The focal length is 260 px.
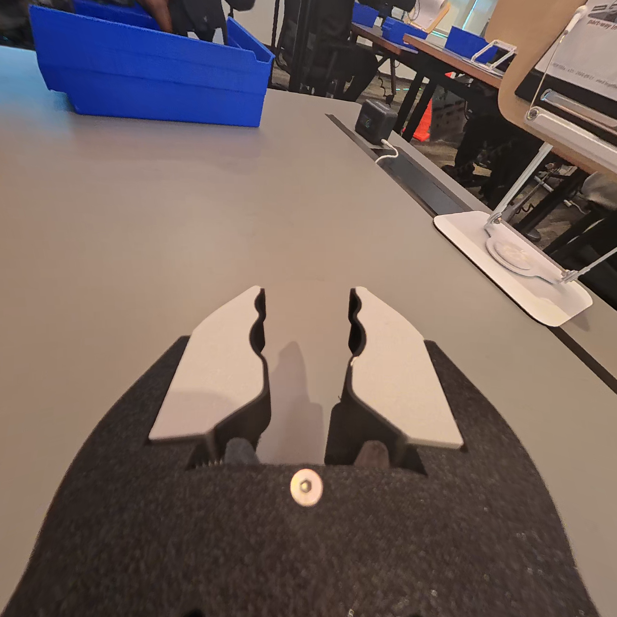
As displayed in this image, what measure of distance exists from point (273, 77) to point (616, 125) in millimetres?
4115

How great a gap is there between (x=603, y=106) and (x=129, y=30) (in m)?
0.53

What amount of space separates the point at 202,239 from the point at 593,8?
18.26 inches

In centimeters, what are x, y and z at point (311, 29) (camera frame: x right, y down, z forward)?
(2.4, -197.5, 183.0)

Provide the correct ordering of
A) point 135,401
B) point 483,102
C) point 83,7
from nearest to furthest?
1. point 135,401
2. point 83,7
3. point 483,102

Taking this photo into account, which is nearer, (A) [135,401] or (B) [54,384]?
(A) [135,401]

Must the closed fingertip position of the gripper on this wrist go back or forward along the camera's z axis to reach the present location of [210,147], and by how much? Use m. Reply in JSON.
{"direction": "forward", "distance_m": 0.247}

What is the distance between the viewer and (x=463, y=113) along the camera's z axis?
226.7 centimetres

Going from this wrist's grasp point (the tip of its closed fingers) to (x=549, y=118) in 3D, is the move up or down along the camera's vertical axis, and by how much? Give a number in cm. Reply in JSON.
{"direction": "up", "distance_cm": 20.3}

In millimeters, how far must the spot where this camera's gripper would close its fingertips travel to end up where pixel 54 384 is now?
174

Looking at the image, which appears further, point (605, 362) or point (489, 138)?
point (489, 138)

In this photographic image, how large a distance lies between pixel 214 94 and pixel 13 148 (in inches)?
10.30

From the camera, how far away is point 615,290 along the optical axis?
84.1 cm

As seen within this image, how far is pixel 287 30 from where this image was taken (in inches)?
78.73

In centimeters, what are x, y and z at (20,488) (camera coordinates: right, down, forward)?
(-15.0, 9.4, 13.5)

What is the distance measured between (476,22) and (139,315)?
26.247 feet

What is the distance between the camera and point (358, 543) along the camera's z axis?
0.139ft

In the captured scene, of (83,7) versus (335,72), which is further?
(335,72)

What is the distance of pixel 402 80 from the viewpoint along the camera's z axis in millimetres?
4928

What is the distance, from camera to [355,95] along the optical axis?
91.91 inches

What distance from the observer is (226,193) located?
0.33 m

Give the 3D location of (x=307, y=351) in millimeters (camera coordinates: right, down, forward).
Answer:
(-1, 37, 225)

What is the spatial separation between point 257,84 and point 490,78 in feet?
5.24

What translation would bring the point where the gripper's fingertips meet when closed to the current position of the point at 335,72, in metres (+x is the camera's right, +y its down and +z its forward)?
(0.209, -1.855, 1.898)

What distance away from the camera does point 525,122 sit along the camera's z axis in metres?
0.31

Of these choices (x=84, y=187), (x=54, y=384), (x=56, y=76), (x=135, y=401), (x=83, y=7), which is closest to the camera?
(x=135, y=401)

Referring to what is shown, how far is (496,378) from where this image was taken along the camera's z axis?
0.846ft
